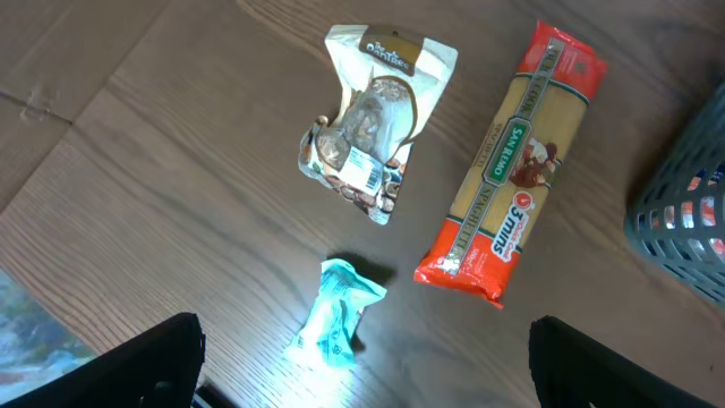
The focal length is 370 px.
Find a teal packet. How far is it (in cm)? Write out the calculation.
Location: (318, 347)
Opposite edges: (316, 367), (356, 272)
Apparent span = √((356 - 316)² + (367 - 272)²) = 103 px
Real span ≈ 10.5 cm
Depth = focal length · real span / apparent span = 370 · 10.5 / 103 = 37.7 cm
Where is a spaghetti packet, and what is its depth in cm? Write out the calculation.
Location: (469, 262)
Opposite edges: (458, 289), (570, 35)
Apparent span = √((570 - 458)² + (289 - 35)²) = 278 px
Real span ≈ 30.6 cm
Depth = focal length · real span / apparent span = 370 · 30.6 / 278 = 40.7 cm
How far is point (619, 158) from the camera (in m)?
0.414
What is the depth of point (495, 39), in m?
0.444
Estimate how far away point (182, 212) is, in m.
0.450
